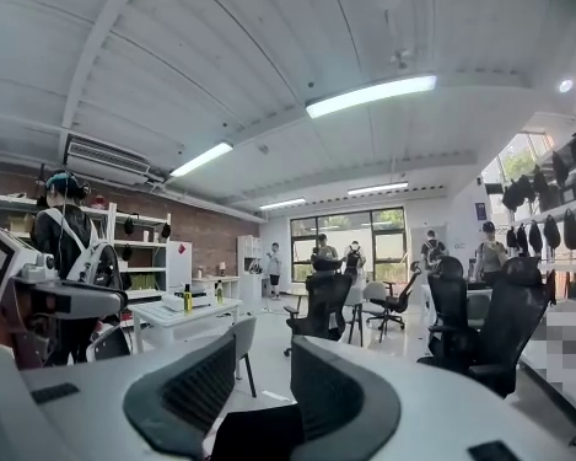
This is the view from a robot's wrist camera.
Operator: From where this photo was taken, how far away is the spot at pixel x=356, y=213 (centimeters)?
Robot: about 492.5 cm
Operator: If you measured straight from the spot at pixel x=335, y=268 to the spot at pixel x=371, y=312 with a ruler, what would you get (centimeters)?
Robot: about 116.9 cm
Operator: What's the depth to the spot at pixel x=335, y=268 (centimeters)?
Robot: about 170.5 cm
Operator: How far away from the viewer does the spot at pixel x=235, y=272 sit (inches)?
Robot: about 202.8 in
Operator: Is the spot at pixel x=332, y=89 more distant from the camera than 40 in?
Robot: yes
